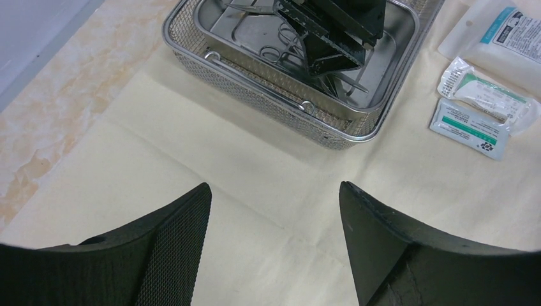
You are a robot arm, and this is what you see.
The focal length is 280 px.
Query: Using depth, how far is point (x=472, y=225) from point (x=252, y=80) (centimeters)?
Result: 30.0 cm.
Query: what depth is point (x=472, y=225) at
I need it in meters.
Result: 0.317 m.
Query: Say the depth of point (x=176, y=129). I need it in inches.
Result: 13.0 in.
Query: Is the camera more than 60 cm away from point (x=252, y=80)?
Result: No.
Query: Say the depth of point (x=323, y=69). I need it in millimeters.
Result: 291 mm.
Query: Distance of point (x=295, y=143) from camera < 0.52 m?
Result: Yes.
